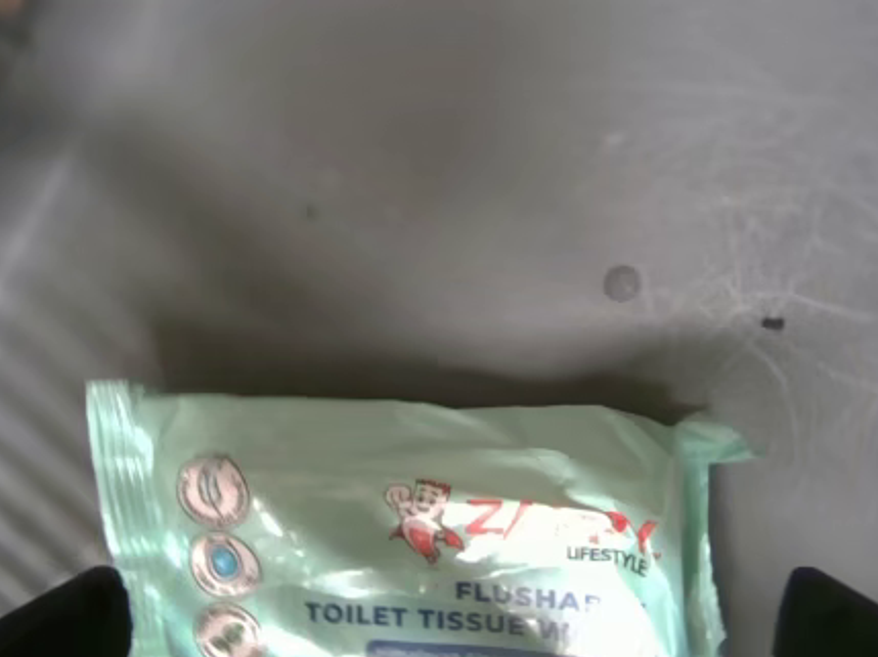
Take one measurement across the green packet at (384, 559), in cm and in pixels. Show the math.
Physical size ≈ 11.3 cm
Edge pixels: (115, 559), (709, 559)
Size in pixels = 709 - 115 = 594 px
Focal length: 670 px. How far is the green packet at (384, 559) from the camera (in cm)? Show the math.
Depth = focal length * physical size / size in pixels = 670 * 11.3 / 594 = 12.7 cm
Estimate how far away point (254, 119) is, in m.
0.13
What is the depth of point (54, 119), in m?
0.14
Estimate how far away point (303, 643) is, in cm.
12.1
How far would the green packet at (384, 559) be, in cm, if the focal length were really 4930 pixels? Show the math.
Depth = focal length * physical size / size in pixels = 4930 * 11.3 / 594 = 93.8 cm
